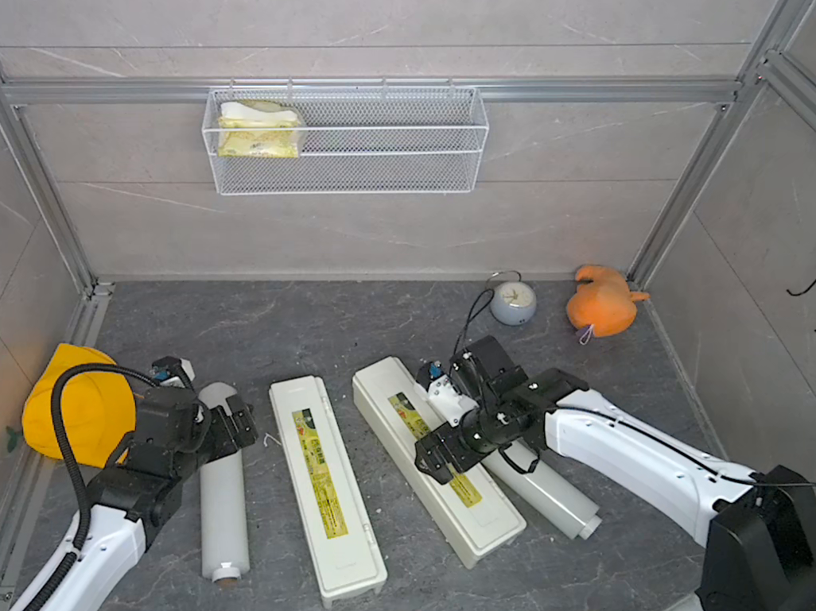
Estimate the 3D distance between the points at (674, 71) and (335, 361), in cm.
73.8
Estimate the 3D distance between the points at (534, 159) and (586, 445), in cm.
64.6
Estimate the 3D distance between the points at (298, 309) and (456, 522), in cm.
54.4
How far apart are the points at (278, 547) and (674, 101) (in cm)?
96.6
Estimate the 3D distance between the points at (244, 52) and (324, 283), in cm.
47.7
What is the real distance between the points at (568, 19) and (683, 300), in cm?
59.7
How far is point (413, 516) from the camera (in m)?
0.906
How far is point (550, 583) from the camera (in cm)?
84.2
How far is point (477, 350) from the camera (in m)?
0.694
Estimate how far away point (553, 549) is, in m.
0.876
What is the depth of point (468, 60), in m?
0.909
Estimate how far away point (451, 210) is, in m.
1.136
